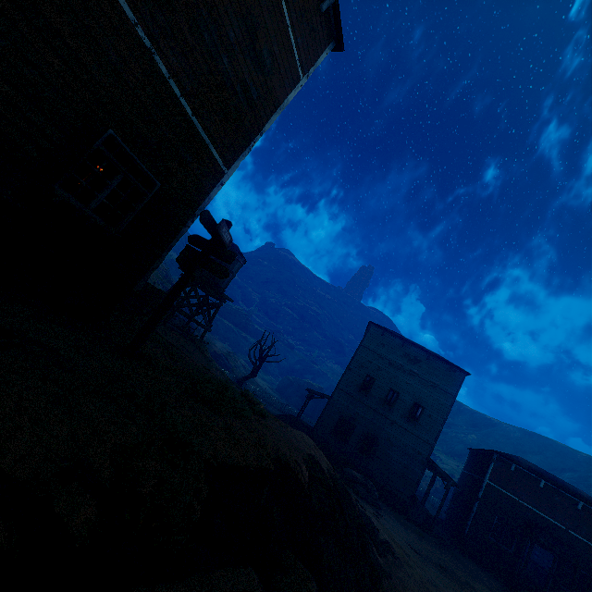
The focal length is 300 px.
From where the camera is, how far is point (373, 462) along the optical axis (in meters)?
21.6

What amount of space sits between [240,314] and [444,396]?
56018 millimetres

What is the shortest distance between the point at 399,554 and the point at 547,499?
16355mm

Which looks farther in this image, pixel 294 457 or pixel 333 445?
pixel 333 445

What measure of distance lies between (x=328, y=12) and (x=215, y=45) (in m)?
4.73

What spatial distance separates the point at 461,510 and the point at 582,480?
46.5 m

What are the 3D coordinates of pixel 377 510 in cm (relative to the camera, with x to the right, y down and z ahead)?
(484, 1266, 1750)

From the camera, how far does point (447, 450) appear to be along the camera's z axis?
57250 mm

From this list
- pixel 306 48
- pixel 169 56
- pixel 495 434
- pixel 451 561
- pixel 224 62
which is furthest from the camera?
pixel 495 434

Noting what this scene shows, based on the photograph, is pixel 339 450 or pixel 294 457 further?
pixel 339 450

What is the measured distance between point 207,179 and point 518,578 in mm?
27896

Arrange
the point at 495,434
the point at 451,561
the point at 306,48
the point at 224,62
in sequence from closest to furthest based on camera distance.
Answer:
1. the point at 224,62
2. the point at 306,48
3. the point at 451,561
4. the point at 495,434

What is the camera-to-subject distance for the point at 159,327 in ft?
49.4

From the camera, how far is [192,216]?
7.83 metres

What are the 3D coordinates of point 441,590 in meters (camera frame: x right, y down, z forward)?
(5.54, 11.21, 11.27)

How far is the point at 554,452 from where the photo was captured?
190 ft

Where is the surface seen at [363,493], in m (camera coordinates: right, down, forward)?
(4.01, 11.80, 17.69)

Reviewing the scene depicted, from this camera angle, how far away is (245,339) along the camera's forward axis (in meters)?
69.6

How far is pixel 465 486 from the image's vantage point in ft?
82.4

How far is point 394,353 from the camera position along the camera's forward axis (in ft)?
79.1

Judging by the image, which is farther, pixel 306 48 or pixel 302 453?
pixel 306 48

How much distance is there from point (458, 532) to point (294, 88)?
29905 mm

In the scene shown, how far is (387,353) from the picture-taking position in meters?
24.2
